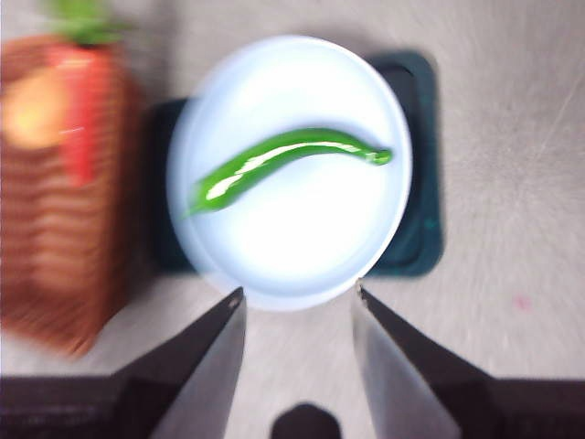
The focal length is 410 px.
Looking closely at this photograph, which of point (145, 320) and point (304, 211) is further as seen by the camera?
point (145, 320)

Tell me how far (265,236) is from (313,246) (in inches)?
1.69

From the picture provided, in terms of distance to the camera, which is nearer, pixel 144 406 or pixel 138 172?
pixel 144 406

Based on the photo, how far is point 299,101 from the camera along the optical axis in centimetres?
32.1

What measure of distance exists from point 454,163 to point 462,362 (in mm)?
215

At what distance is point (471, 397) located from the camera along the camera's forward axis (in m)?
0.06

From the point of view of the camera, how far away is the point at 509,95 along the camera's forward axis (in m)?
0.27

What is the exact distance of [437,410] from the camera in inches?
2.86

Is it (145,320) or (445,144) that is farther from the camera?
(145,320)

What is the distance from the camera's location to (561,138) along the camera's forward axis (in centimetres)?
25.2

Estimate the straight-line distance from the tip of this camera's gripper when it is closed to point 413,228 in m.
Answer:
0.18

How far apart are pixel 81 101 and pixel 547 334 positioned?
388mm

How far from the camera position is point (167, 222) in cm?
38.3

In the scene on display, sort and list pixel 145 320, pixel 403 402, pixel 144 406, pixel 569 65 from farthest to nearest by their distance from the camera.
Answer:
pixel 145 320, pixel 569 65, pixel 403 402, pixel 144 406

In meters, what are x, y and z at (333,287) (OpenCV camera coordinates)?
(0.023, 0.049, 0.289)

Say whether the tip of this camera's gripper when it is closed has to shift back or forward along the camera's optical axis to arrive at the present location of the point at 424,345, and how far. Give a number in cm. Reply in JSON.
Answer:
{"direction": "back", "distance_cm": 3.1}

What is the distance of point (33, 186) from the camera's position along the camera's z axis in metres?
0.45

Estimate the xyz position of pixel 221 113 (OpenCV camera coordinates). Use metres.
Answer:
(-0.065, -0.087, 0.342)

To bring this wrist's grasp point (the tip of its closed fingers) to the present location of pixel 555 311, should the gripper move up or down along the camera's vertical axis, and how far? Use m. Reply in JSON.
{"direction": "down", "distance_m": 0.027}

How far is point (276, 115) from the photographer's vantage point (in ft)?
1.08

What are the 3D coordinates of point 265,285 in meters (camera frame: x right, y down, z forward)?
(-0.027, 0.053, 0.321)

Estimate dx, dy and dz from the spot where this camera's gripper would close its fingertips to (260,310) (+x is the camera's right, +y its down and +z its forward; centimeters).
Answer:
(-3.3, 4.7, 22.0)

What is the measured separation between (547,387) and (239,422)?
1.108ft

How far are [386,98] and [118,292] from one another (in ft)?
0.94

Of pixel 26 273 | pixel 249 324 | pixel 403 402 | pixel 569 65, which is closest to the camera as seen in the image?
pixel 403 402

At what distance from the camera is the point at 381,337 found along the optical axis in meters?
0.10

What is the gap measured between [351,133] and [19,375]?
47.4cm
